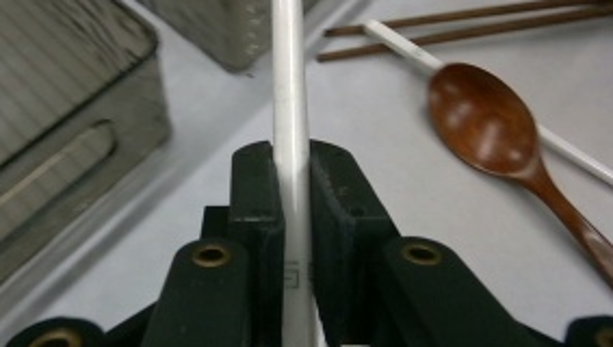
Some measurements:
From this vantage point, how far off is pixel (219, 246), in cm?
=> 7.3 cm
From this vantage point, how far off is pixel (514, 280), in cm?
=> 24.1 cm
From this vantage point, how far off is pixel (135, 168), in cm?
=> 23.2 cm
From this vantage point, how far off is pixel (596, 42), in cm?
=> 30.5 cm
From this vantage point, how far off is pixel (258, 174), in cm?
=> 9.5 cm
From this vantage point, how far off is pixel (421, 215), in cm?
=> 24.6 cm
